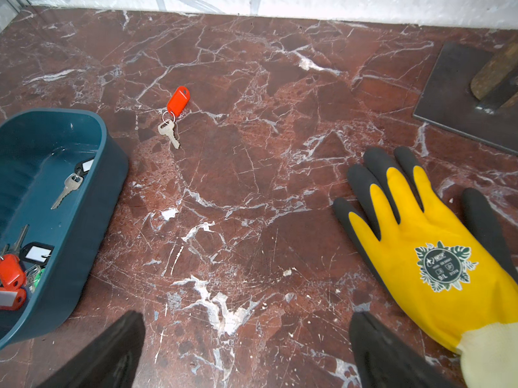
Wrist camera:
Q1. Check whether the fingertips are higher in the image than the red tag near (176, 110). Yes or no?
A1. No

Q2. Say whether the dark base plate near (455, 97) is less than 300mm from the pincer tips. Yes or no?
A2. No

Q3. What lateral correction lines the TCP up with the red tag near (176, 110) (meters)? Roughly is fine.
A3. left by 0.11

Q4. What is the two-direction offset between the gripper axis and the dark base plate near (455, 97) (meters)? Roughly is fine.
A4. right by 0.27 and up by 0.07

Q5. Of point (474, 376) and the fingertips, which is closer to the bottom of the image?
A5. Point (474, 376)

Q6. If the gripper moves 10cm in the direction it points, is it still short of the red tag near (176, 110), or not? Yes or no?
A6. Yes

